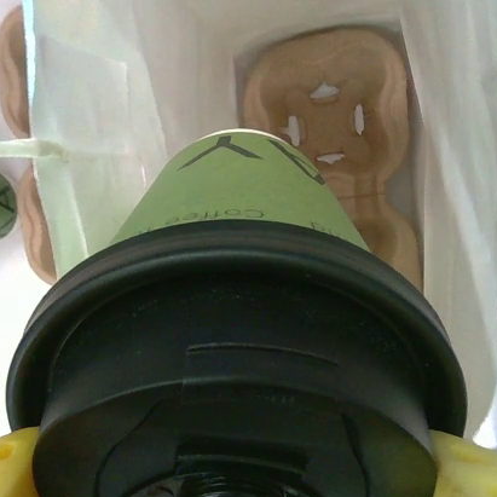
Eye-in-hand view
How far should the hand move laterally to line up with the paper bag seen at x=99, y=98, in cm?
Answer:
Roughly 4.6 cm left.
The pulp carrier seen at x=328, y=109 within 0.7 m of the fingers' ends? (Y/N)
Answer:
Y
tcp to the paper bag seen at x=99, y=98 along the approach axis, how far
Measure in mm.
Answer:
It's 101 mm.
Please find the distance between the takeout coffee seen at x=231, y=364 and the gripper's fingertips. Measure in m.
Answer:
Approximately 0.039 m.
